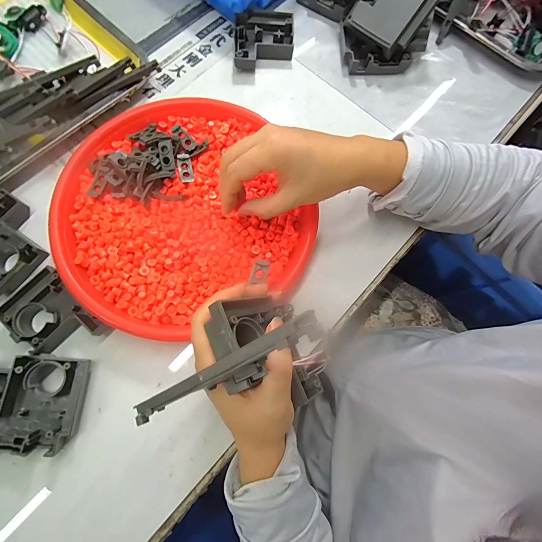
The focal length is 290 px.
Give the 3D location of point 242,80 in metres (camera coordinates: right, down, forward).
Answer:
(-0.035, -0.239, 0.369)

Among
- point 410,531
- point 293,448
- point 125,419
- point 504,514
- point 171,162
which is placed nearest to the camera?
point 504,514

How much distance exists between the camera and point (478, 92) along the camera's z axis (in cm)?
38.4

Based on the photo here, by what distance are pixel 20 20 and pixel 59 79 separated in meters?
0.12

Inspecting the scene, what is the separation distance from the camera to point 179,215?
0.953 ft

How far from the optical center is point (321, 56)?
1.265 feet

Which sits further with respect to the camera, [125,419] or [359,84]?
[359,84]

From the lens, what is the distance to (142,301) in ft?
0.89

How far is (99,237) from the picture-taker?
28.6cm

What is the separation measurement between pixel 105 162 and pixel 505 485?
401mm

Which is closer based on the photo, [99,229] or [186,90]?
[99,229]

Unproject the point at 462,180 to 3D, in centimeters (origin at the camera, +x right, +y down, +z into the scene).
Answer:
(17.5, -8.3, 26.8)

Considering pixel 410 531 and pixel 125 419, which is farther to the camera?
pixel 125 419

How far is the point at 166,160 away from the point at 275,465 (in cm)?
28.9

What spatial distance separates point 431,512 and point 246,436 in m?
0.12

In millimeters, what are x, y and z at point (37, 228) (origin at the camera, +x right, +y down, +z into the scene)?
(-247, -45, 311)

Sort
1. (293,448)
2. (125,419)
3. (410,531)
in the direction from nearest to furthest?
(410,531), (293,448), (125,419)

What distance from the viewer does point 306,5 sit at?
40.8 cm

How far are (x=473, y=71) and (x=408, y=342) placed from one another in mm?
370

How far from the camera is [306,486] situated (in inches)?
9.35

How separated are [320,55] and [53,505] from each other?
22.02 inches

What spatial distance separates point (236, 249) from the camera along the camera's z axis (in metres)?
0.29

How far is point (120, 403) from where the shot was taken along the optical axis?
10.67 inches
